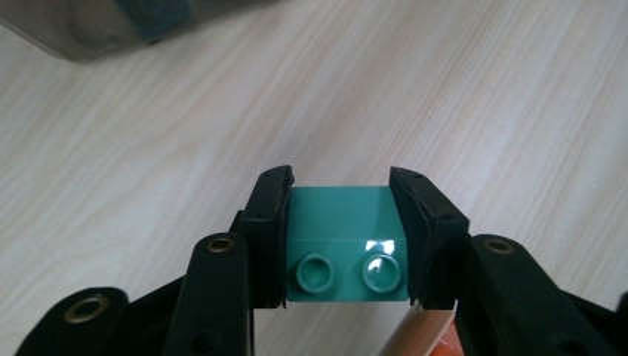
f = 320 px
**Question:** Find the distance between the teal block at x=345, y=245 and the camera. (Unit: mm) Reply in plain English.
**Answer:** The camera sees the teal block at x=345, y=245 at a depth of 85 millimetres.

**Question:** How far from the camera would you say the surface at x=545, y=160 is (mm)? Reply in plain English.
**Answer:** Looking through the camera, the surface at x=545, y=160 is about 157 millimetres away.

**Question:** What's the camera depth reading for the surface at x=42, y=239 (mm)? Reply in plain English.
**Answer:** The surface at x=42, y=239 sits 155 millimetres from the camera.

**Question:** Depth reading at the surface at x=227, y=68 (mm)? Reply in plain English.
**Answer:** In this image, the depth of the surface at x=227, y=68 is roughly 175 millimetres.

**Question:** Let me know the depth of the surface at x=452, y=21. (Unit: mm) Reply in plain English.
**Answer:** Relative to the camera, the surface at x=452, y=21 sits at a depth of 179 millimetres.

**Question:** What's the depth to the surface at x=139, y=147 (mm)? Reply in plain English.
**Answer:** The distance between the lens and the surface at x=139, y=147 is 166 millimetres.

